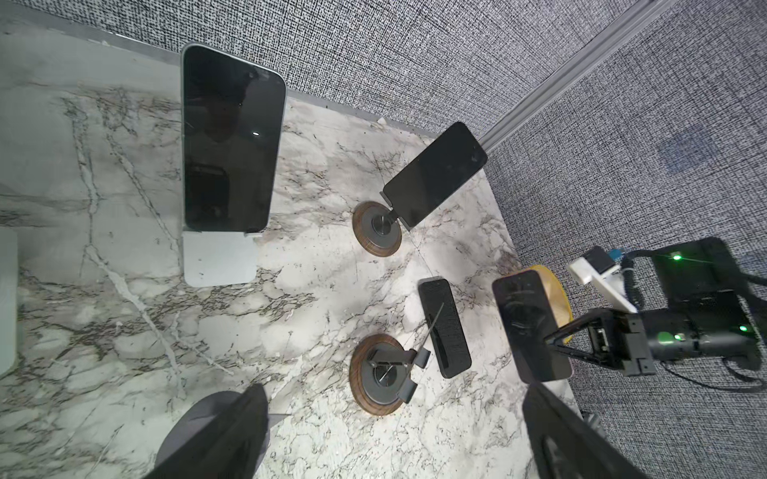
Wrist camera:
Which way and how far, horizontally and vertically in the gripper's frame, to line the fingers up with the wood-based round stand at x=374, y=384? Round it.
2 cm left and 21 cm down

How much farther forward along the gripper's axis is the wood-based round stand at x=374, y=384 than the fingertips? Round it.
16 cm

